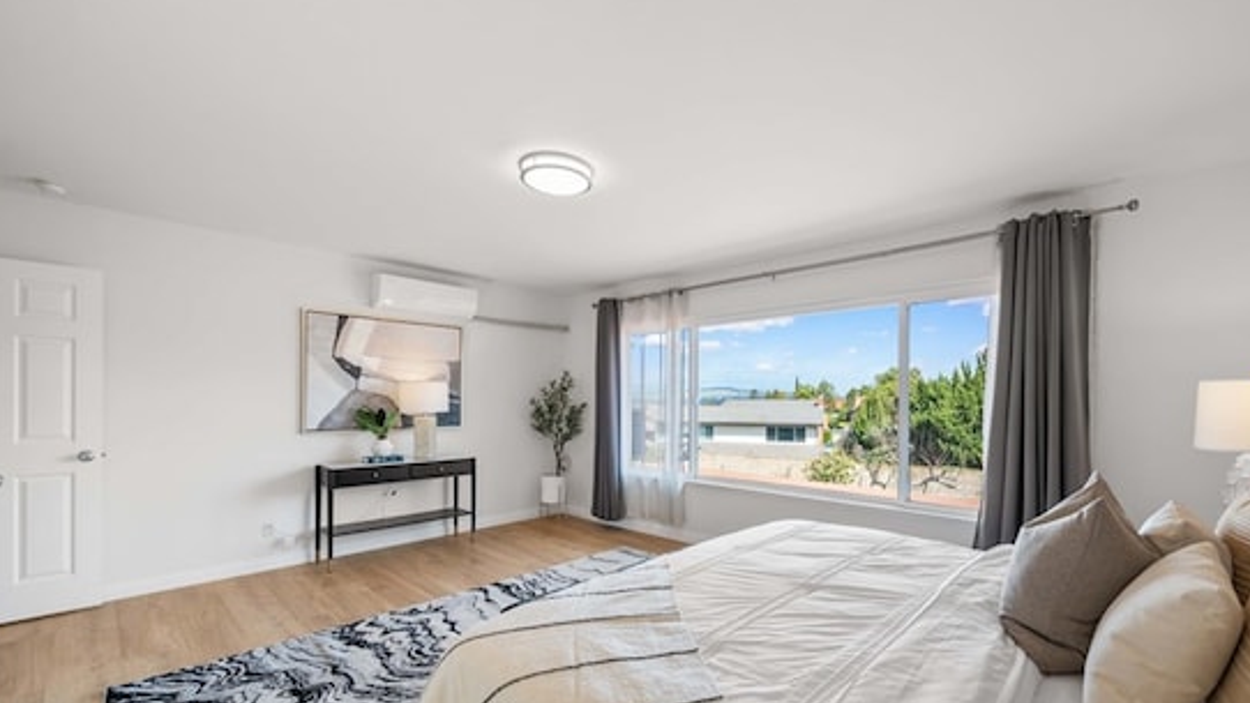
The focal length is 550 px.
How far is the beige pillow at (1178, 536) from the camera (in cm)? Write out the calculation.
Edge pixels: (1153, 511), (1227, 575)
Actual size ≈ 24.5 cm
Size in pixels = √((1227 - 1153)² + (575 - 511)²) = 98 px
Depth = focal length × actual size / size in pixels = 550 × 24.5 / 98 = 137.5 cm
